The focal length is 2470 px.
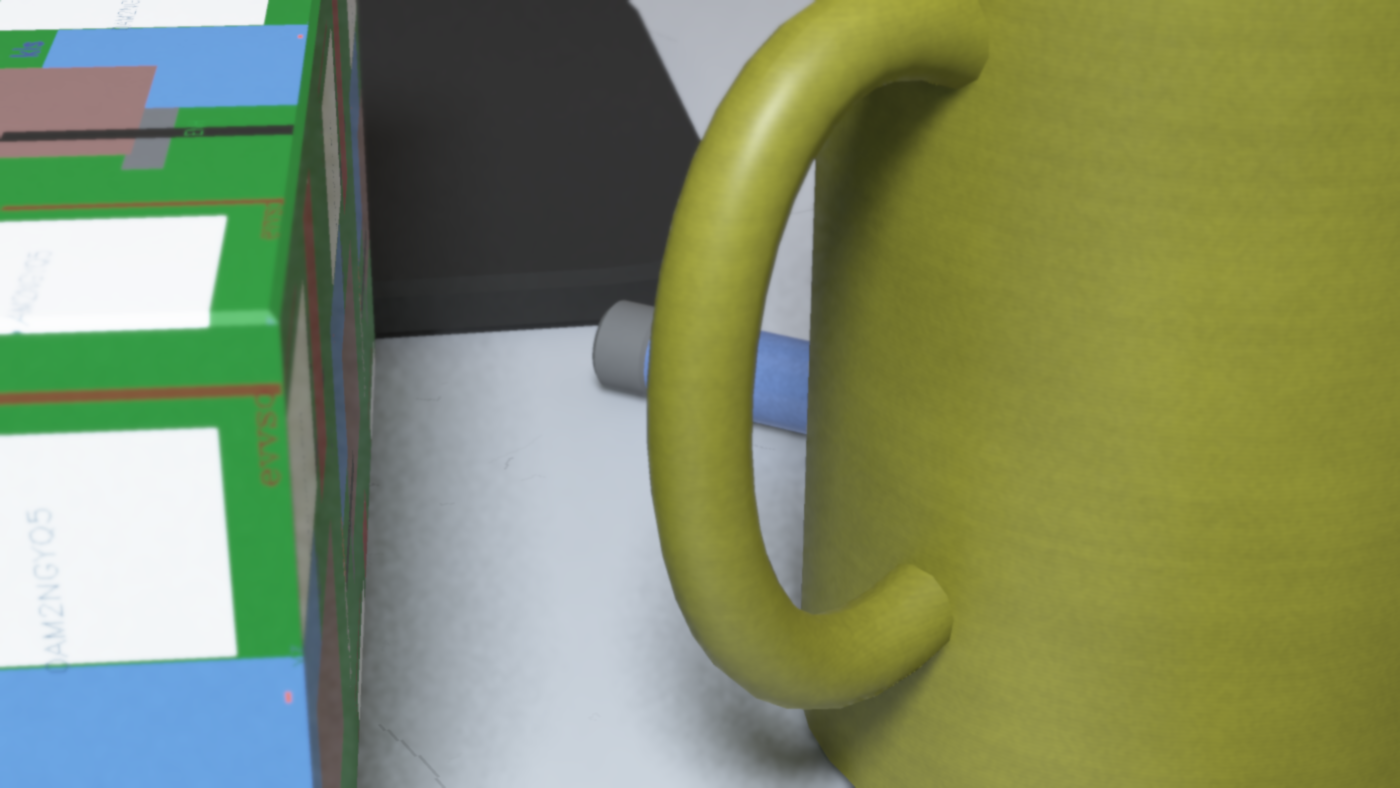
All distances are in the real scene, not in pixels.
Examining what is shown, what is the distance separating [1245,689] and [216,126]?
11.7cm

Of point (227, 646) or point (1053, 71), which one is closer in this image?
point (227, 646)

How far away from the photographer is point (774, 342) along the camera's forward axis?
1.188 ft

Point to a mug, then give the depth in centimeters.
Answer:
(1055, 390), 24.2 centimeters

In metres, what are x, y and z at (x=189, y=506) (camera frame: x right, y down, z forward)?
(-0.040, 0.009, 0.195)

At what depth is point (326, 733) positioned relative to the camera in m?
0.23

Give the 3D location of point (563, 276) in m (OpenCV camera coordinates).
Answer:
(-0.022, -0.019, 0.394)

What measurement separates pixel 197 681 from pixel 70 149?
51 millimetres

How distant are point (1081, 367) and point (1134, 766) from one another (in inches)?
1.79

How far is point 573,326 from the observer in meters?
0.40

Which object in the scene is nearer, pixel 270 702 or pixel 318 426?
pixel 270 702

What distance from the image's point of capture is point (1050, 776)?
26.1 cm

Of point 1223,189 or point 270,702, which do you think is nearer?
point 270,702

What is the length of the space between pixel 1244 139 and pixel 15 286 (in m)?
0.11

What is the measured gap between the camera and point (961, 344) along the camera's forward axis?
0.25 meters

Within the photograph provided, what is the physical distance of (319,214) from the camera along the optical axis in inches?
9.78

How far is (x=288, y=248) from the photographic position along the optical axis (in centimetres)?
20.3

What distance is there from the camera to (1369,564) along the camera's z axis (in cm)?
24.9
